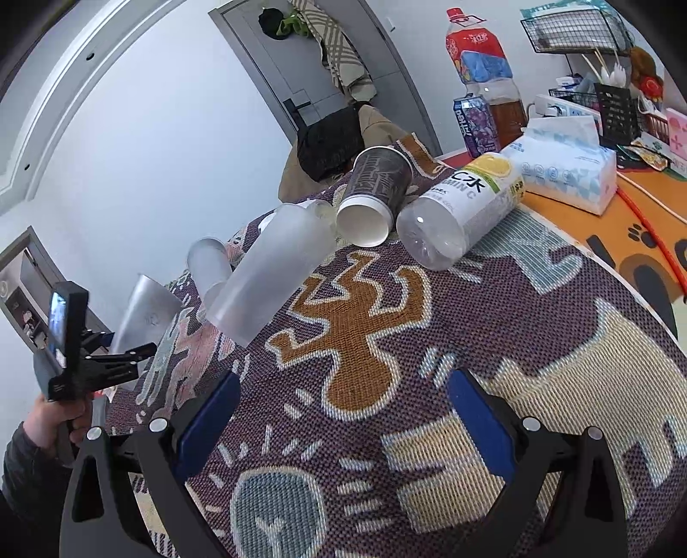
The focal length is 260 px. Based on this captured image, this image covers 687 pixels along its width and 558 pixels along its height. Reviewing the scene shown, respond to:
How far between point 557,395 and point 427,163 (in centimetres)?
41.5

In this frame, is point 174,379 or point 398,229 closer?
point 398,229

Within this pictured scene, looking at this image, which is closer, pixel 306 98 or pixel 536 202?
pixel 536 202

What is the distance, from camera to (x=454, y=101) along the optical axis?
12.62 inches

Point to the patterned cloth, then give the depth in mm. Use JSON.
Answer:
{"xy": [493, 344], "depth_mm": 144}

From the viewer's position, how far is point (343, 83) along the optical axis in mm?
1153

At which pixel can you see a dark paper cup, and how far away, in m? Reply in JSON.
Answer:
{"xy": [373, 193], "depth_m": 0.266}

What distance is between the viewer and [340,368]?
0.628 feet

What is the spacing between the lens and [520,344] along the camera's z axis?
13.4 centimetres

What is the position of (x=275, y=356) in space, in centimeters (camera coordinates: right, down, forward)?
(-6.3, 5.8, 23.5)

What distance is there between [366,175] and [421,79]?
4.889ft

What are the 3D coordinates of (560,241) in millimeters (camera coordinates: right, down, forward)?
(182, -44, 162)

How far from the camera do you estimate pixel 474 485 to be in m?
0.092

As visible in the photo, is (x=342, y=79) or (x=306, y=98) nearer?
(x=342, y=79)

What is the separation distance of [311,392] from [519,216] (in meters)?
0.249

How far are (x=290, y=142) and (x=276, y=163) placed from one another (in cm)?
16.6

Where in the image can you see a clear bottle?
(459, 210)

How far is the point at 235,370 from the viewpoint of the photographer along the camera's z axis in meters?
0.249

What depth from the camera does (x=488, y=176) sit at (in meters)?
0.186

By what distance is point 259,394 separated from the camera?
0.203 metres

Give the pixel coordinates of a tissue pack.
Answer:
[562, 168]
